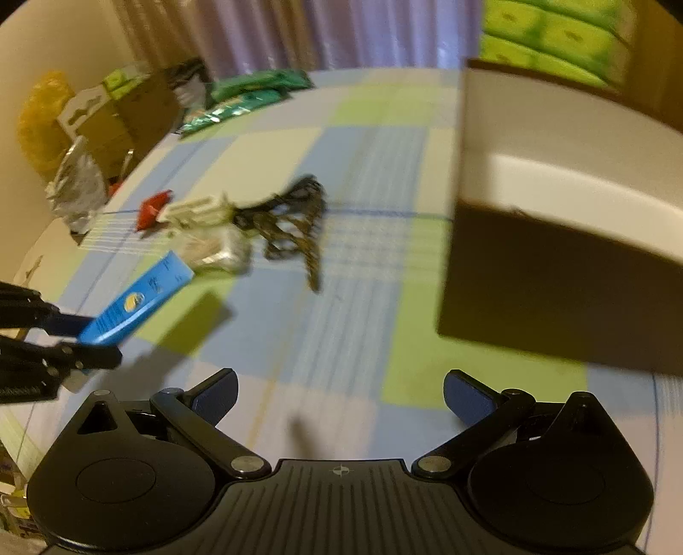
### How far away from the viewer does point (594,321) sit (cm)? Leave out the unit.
13.9

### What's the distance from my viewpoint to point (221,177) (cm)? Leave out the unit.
37.8

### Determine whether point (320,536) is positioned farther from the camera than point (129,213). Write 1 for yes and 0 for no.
0

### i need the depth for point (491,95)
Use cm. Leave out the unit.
25.5

